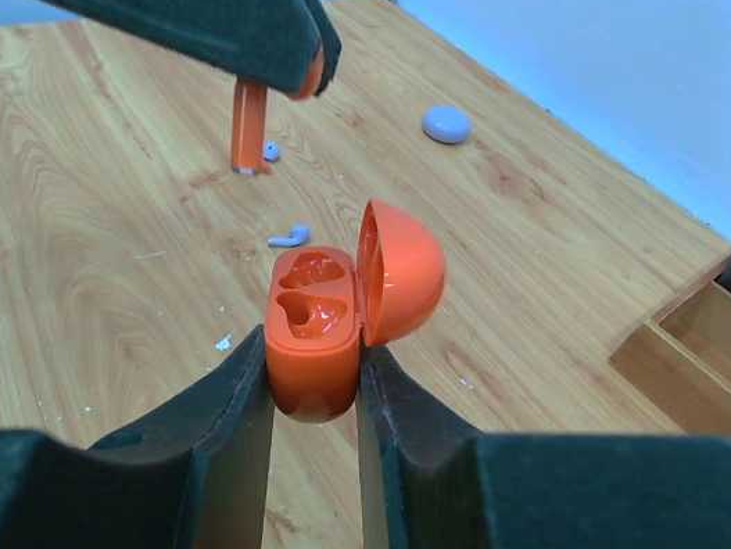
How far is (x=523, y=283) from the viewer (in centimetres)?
43.7

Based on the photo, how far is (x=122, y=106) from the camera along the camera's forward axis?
49.5cm

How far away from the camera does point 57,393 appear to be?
29.6 cm

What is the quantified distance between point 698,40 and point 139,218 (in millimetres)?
545

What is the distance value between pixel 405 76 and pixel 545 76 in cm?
17.8

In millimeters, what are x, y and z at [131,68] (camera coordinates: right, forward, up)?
(-243, 544, 214)

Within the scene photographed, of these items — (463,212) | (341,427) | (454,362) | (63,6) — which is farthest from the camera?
(463,212)

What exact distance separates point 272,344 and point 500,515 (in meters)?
0.08

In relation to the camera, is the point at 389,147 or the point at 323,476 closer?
the point at 323,476

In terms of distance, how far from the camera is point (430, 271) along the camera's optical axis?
0.375ft

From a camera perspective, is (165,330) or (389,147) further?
(389,147)

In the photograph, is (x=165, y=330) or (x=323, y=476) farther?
(x=165, y=330)

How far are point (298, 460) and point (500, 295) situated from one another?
206 millimetres

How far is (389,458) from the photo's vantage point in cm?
6.6

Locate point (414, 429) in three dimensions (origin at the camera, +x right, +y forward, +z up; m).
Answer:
(0.007, 0.082, -0.023)

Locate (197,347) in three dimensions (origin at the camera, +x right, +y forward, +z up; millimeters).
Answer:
(-106, 336, -46)

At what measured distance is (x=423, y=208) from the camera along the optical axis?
477mm

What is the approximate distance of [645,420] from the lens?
1.209ft

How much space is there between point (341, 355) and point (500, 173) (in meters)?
0.47

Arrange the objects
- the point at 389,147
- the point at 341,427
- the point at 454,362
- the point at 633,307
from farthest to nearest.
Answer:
the point at 389,147
the point at 633,307
the point at 454,362
the point at 341,427

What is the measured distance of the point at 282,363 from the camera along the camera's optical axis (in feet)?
0.36

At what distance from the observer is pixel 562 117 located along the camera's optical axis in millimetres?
675

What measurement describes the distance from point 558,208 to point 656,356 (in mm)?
193
